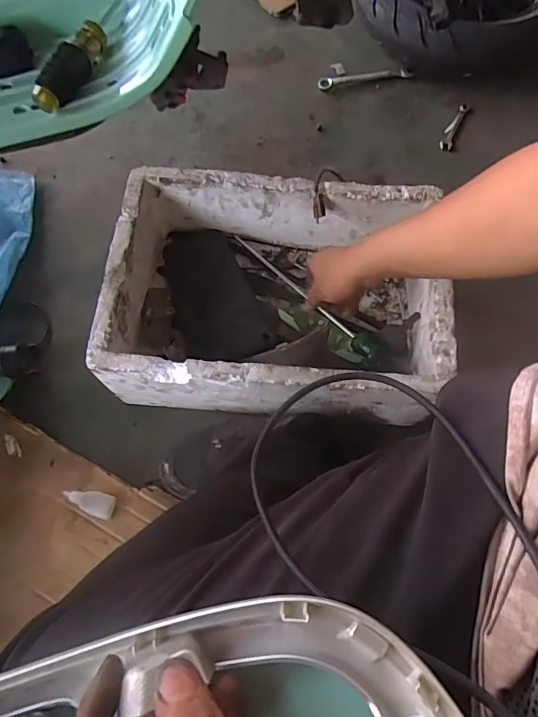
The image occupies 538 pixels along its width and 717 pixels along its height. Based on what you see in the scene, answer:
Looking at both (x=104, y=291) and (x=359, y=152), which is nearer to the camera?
(x=104, y=291)

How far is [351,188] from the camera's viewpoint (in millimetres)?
672

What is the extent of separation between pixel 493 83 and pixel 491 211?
740 millimetres

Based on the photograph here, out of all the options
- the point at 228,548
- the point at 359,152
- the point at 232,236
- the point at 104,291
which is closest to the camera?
the point at 228,548

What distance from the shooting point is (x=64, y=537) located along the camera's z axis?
2.123 ft

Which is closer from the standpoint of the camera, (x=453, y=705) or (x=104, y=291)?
(x=453, y=705)

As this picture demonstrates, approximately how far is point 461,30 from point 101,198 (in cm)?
70.3

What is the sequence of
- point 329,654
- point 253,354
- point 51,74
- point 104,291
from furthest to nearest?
point 253,354, point 104,291, point 51,74, point 329,654

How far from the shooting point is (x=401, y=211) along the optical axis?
68.8cm

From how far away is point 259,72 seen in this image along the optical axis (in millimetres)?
945

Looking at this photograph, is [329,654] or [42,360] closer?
[329,654]

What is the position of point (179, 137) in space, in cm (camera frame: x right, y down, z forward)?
(-16.7, -41.3, 89.2)

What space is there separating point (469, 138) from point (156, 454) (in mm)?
804

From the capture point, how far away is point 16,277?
0.798 m

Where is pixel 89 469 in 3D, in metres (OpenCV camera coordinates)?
(-0.257, 0.159, 0.683)

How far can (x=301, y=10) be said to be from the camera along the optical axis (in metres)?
0.657

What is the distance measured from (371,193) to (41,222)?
562 mm

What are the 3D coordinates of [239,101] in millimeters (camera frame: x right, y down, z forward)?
(-56, -495, 920)

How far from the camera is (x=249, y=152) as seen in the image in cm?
89.1

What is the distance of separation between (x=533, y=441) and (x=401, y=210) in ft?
1.575

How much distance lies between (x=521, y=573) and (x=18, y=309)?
30.20 inches

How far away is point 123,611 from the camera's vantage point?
12.30 inches

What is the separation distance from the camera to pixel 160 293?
0.732 m
